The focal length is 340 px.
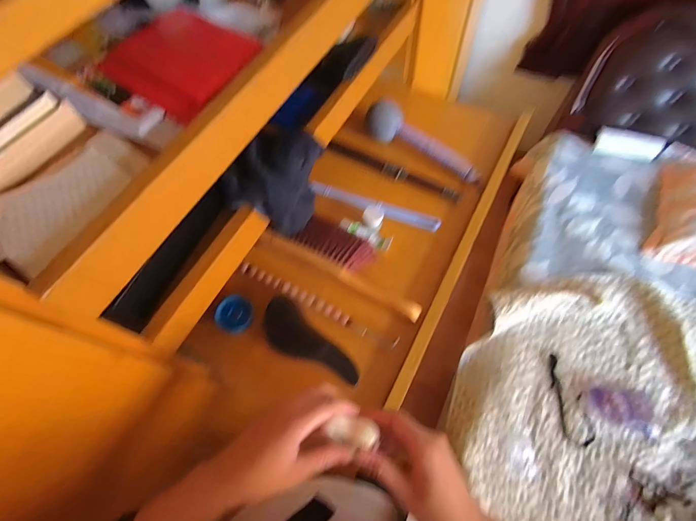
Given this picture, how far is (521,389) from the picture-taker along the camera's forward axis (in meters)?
0.873

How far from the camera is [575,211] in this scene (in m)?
1.073

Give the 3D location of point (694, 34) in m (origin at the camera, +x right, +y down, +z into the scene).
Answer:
(0.983, -0.642, 0.961)

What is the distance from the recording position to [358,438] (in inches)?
13.73

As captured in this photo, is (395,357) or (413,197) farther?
(413,197)

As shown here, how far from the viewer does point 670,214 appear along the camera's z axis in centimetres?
100.2

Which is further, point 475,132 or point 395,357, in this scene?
point 475,132

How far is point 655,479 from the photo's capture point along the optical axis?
0.774 m

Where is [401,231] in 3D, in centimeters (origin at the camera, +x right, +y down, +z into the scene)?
(9.7, -5.3, 61.6)

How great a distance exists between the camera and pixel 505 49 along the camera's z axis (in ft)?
4.365

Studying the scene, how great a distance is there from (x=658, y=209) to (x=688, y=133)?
10.67 inches

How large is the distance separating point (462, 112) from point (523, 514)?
4.895ft

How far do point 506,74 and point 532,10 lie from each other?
224mm

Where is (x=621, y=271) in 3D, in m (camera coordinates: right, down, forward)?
(0.795, 0.033, 0.986)

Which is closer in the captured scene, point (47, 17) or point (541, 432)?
point (47, 17)

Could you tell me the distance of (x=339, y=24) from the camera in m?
0.446

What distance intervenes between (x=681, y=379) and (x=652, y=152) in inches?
28.17

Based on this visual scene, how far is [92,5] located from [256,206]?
25.0 centimetres

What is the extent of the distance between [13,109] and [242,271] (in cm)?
32.5

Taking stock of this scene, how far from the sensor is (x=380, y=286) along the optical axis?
0.564 metres

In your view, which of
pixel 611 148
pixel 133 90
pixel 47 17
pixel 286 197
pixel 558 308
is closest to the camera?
pixel 47 17

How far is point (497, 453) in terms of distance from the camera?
81.7 cm

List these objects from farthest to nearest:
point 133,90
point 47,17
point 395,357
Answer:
1. point 395,357
2. point 133,90
3. point 47,17
